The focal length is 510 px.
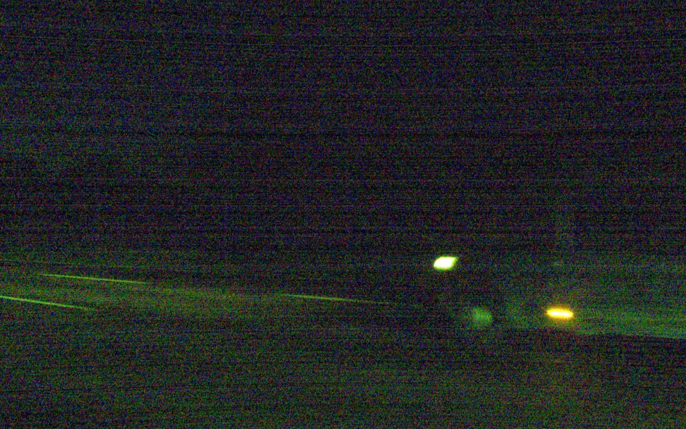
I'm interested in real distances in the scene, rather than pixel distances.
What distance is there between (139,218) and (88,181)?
6.55m

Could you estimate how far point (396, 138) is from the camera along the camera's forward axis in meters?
19.2

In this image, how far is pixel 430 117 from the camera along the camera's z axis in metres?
19.1

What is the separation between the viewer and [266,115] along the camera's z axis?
74.2ft

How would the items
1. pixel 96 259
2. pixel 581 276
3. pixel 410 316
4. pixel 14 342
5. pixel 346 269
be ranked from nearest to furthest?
pixel 581 276, pixel 14 342, pixel 410 316, pixel 346 269, pixel 96 259

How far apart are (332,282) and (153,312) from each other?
21.9 feet

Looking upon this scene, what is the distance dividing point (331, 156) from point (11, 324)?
12877 mm

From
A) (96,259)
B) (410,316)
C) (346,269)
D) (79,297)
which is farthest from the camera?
(96,259)

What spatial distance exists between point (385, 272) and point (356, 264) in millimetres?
1308

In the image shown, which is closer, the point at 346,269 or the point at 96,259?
the point at 346,269

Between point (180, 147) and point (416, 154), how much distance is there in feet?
41.2

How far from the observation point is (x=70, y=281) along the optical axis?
16.8 metres

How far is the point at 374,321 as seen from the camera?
881 cm

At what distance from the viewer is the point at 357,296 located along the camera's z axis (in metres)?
12.4

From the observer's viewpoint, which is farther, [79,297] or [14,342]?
[79,297]

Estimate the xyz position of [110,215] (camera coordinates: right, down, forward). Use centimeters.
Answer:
(-1685, 6, 3879)

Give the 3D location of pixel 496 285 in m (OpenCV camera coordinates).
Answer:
(2.10, 0.93, 6.84)

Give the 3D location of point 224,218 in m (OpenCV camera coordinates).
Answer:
(-5.64, 0.22, 25.11)

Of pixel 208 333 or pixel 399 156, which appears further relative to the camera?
pixel 399 156

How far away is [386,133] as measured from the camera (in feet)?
63.9

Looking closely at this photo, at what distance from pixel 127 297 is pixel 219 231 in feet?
45.4

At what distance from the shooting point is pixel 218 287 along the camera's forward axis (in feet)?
47.9

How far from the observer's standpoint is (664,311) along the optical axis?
551cm
